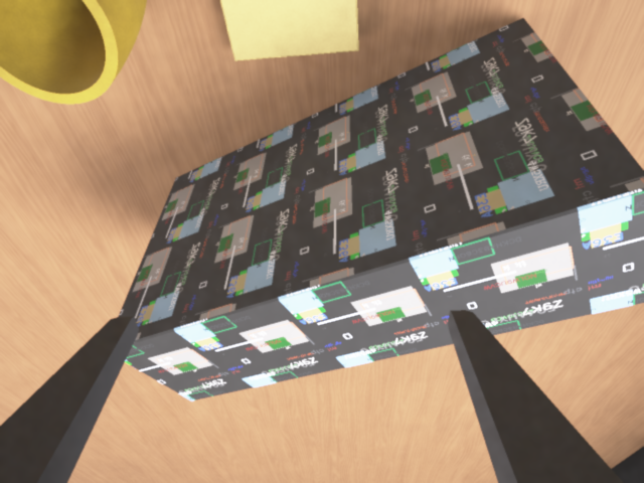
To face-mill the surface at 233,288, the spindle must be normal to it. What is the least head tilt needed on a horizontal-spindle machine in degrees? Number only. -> 0
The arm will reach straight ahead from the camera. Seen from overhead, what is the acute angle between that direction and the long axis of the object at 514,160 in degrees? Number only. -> 61
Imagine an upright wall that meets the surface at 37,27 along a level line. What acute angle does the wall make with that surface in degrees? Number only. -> 7
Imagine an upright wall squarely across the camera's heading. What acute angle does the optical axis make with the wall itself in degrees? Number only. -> 47
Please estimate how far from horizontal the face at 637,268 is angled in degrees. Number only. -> 0
